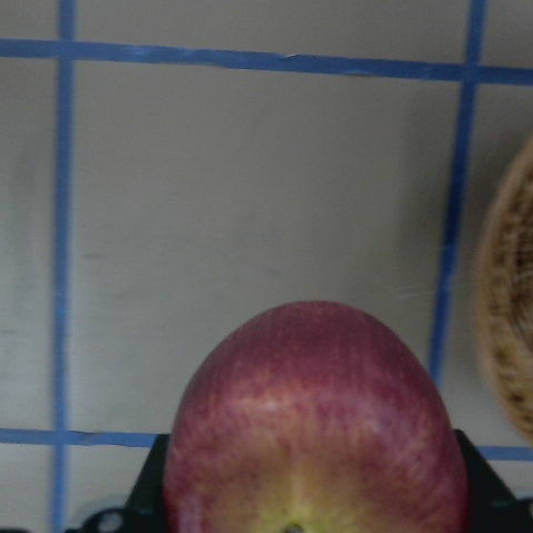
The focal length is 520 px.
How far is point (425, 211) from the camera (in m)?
0.32
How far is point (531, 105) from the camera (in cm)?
30.8
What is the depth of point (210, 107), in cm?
30.4
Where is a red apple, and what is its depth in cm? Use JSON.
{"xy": [312, 427], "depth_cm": 11.6}
